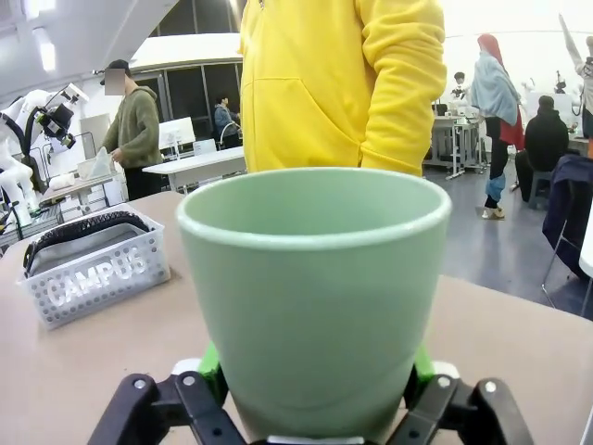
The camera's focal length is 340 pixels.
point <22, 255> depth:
0.66 m
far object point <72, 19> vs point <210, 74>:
Point <210, 74>
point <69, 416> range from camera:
0.20 m
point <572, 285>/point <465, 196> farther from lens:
Point <465, 196>
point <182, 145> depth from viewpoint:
5.07 m
